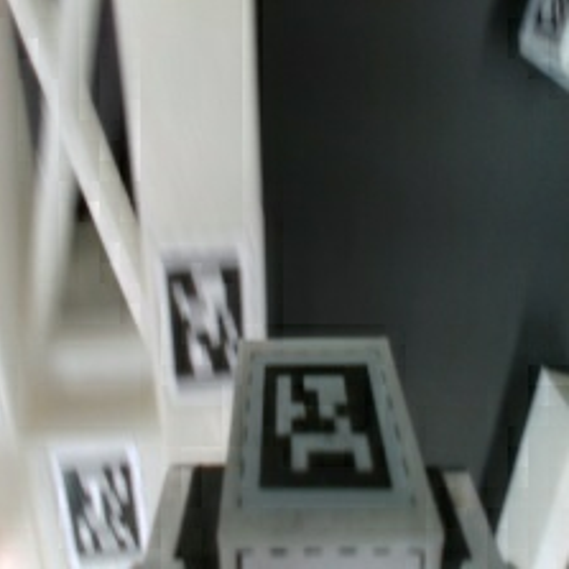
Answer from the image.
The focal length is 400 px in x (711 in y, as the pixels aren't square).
pixel (34, 435) observed depth: 119 mm
which farther pixel (139, 80) or pixel (447, 26): pixel (447, 26)
pixel (85, 361) depth: 122 mm
direct distance pixel (139, 80)–pixel (85, 361): 53 mm
pixel (475, 105) depth value: 201 mm
camera range to pixel (432, 228): 216 mm
